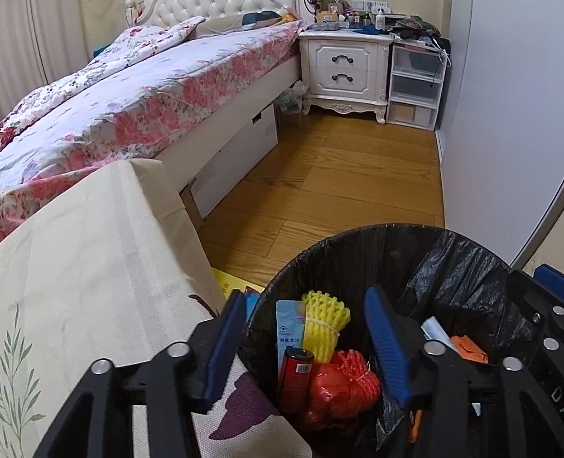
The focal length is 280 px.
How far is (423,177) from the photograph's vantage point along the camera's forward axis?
1186 mm

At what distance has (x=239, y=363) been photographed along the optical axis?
0.415 ft

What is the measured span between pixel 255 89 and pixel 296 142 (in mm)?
430

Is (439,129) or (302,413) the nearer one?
(302,413)

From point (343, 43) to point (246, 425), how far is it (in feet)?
5.45

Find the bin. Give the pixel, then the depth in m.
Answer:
(392, 234), 0.263 m

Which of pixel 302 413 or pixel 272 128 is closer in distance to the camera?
pixel 302 413

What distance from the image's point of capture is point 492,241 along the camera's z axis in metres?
0.48

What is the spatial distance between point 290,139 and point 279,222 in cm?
63.1

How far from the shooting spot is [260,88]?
1172mm

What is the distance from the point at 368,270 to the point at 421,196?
1.00 meters

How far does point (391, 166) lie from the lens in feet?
4.15

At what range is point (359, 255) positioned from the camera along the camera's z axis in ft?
0.88

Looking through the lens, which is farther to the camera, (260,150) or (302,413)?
(260,150)

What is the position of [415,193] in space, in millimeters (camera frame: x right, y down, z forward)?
(583, -158, 1118)

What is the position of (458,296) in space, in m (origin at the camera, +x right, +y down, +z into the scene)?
(0.172, 0.067, 0.228)

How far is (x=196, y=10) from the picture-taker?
1641 millimetres

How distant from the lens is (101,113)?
547mm
